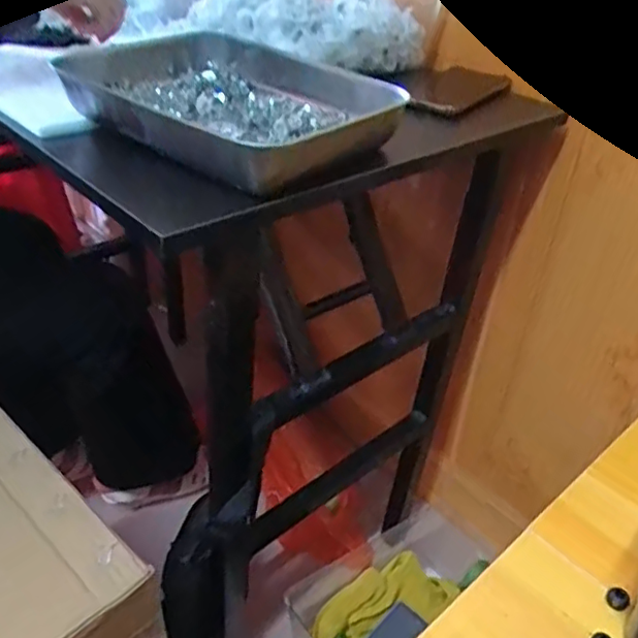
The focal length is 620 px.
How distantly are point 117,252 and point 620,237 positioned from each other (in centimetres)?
92.1

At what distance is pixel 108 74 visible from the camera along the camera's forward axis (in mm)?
583

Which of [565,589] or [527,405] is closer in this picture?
[565,589]

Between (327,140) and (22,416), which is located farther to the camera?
(22,416)

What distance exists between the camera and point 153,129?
475mm

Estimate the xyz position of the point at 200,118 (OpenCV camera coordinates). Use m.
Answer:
(-0.109, -0.185, 0.573)

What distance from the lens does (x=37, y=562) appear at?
1.613 ft

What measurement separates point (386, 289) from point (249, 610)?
0.61 meters

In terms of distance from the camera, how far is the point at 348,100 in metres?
0.57

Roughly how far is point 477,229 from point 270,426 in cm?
34.3

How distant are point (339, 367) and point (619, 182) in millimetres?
374

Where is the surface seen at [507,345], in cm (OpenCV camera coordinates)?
(26.8, 3.7, 88.3)

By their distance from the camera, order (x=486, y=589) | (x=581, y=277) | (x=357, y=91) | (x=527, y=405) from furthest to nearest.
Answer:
(x=527, y=405) → (x=581, y=277) → (x=357, y=91) → (x=486, y=589)

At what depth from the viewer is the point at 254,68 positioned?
64.1cm

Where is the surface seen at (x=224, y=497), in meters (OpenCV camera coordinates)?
(-0.094, 0.177, 0.620)

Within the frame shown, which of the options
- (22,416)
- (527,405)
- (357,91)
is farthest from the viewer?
(22,416)

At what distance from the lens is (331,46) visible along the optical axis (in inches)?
27.57

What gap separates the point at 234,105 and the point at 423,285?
1.315 ft

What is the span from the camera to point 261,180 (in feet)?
1.43

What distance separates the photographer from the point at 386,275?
2.342 feet

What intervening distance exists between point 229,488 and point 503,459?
516 mm

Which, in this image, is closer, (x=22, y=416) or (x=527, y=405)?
(x=527, y=405)

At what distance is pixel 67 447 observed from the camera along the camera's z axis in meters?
1.13
